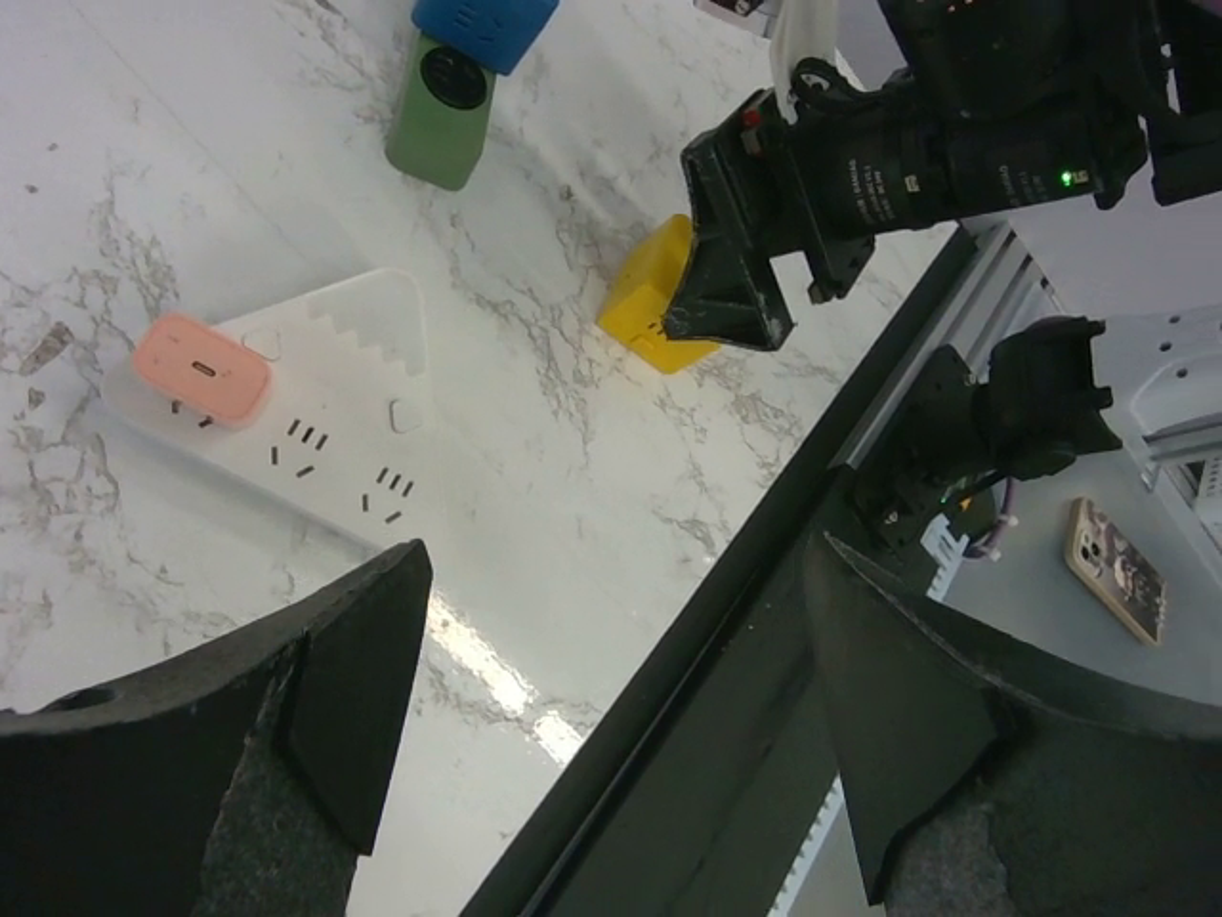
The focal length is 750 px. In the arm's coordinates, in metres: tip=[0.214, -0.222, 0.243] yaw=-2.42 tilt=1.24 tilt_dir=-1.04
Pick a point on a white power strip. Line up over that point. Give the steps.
White power strip: at (340, 447)
Where the gripper would land: (375, 636)
Error right in the image ≈ -0.029 m
Error up in the image ≈ 0.076 m
Image right, in the arm's axes = (cos(yaw), sin(yaw)) = (cos(-2.42), sin(-2.42)) = (-0.751, -0.661)
Image up, in the arm's axes = (-sin(yaw), cos(yaw)) = (0.661, -0.751)
Move = error right × image right + error up × image up = -0.029 × (-0.751, -0.661) + 0.076 × (0.661, -0.751) = (0.072, -0.038) m
Goal = tip + move = (0.214, -0.222) + (0.072, -0.038) = (0.286, -0.260) m
Length of the move = √(0.072² + (-0.038)²) = 0.081 m
Lined up to begin with (within 0.02 m)? 0.081 ≥ 0.02, so no
